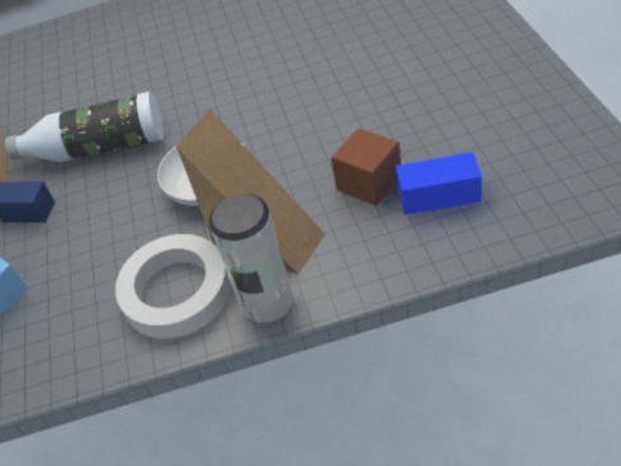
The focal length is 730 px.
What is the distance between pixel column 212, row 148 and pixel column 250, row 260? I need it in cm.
13.6

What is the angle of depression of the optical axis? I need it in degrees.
48

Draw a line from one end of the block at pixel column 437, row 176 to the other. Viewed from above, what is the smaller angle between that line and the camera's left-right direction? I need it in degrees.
5

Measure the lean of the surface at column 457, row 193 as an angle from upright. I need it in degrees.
0

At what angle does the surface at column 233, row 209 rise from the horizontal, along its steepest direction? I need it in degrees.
0

